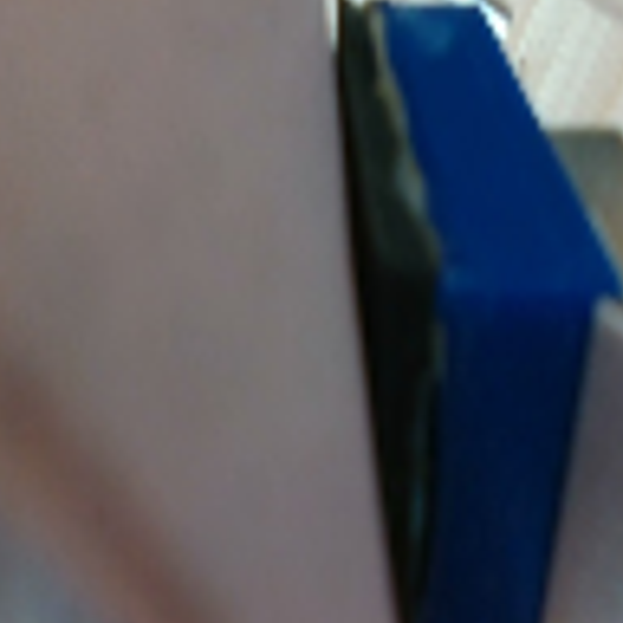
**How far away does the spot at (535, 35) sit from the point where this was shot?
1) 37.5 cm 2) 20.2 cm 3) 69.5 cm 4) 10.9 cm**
3

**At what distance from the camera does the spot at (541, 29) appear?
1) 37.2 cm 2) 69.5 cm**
2

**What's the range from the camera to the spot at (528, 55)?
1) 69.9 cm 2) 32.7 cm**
1

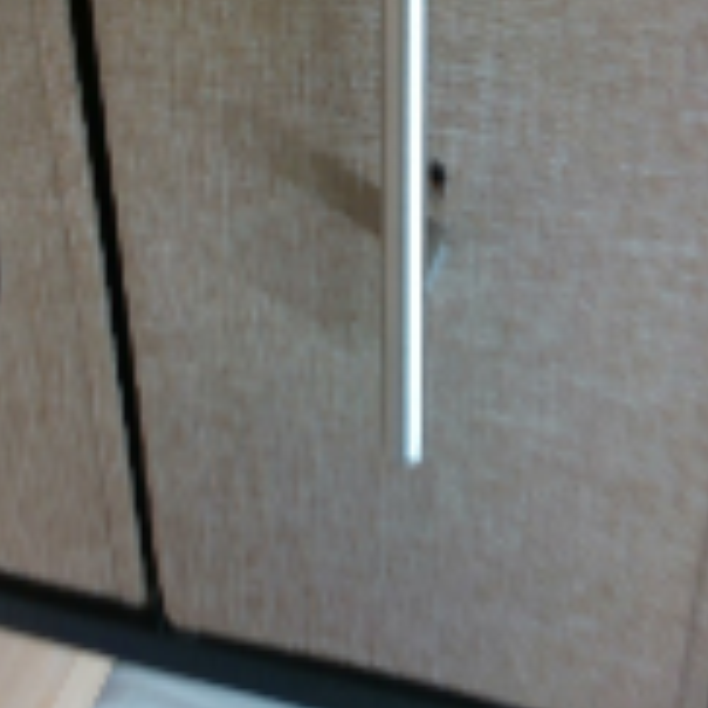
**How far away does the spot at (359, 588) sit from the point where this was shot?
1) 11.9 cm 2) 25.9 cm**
2

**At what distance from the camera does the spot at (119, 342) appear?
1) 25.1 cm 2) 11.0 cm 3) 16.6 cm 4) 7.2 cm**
1

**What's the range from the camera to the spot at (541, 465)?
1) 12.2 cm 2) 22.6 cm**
2

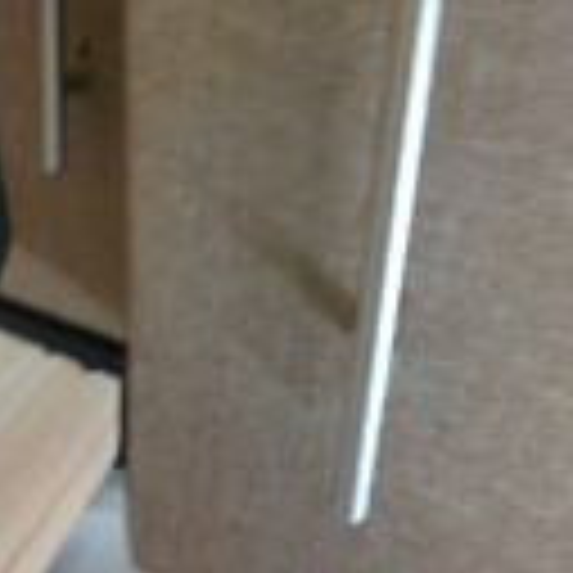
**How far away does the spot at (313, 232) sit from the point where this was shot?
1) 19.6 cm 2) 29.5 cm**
1

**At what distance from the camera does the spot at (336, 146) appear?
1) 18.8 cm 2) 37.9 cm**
1

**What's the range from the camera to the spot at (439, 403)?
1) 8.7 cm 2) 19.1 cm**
2

